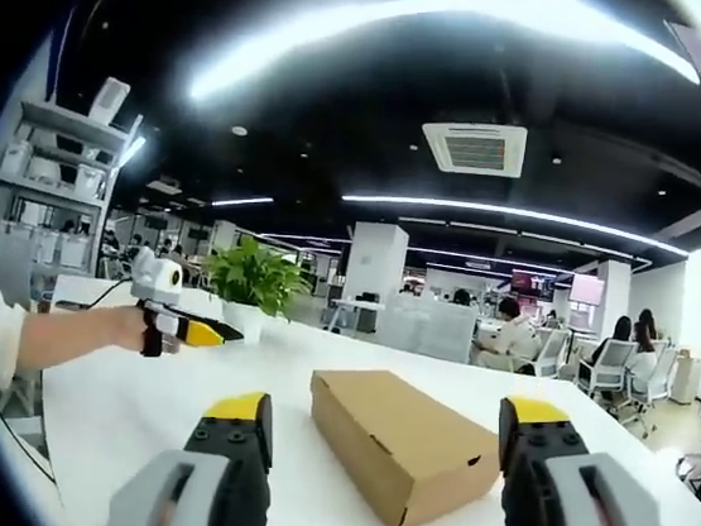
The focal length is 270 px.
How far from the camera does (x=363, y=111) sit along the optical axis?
2354 millimetres

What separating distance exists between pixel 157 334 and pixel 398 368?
72.4 cm

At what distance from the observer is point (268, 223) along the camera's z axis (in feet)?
18.553

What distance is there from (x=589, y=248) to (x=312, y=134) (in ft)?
18.305

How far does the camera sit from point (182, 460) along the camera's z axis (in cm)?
4.5

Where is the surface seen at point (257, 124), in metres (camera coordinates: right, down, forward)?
(-1.152, -1.667, 2.750)

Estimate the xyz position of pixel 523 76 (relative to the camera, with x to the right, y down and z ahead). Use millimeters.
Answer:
(1268, -1488, 1337)

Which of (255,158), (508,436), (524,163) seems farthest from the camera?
(255,158)

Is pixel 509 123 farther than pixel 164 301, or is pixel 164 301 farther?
pixel 509 123

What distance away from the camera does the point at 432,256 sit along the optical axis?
5.443 m

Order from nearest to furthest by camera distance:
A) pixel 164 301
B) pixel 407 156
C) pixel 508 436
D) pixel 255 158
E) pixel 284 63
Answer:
pixel 508 436
pixel 164 301
pixel 284 63
pixel 407 156
pixel 255 158

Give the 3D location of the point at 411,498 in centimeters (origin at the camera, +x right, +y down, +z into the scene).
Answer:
(4.8, 20.9, 16.2)

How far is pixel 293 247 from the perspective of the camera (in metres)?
5.551

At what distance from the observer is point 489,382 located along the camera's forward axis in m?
0.737

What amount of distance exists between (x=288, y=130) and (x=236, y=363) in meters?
2.960

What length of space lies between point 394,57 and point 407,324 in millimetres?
1933

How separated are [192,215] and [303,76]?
460.7 cm

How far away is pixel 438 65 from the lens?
155.2 cm

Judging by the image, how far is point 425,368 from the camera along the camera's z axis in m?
0.856

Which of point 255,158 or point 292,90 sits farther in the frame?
point 255,158

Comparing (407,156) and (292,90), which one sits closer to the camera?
(292,90)

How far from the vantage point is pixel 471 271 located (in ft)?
17.039

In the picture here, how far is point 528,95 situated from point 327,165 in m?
2.722
